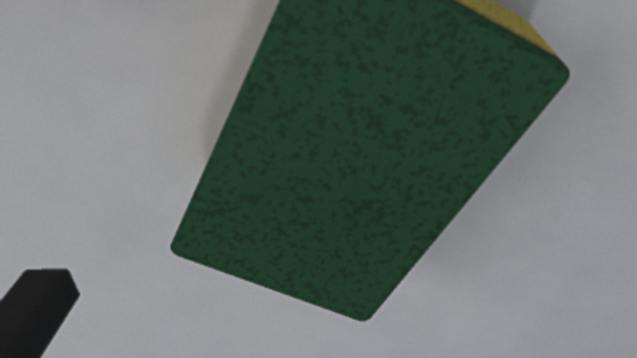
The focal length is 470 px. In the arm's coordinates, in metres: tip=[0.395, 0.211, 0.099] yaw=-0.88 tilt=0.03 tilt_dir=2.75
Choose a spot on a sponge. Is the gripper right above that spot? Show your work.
Sponge: pixel (362, 123)
Going straight down, the gripper lands at: (372, 159)
Gap right in the image ≈ -0.002 m
Gap up in the image ≈ 0.010 m
Image right, in the arm's axes = (cos(yaw), sin(yaw)) = (cos(-0.88), sin(-0.88)) = (0.637, -0.771)
Image up, in the arm's axes = (-sin(yaw), cos(yaw)) = (0.771, 0.637)
Move = gap right · image right + gap up · image up = -0.002 · (0.637, -0.771) + 0.010 · (0.771, 0.637) = (0.006, 0.008) m
New position = tip + move = (0.395, 0.211) + (0.006, 0.008) = (0.401, 0.219) m
Distance to move = √(0.006² + 0.008²) = 0.010 m
Lined up (within 0.02 m)? 0.010 < 0.02, so yes
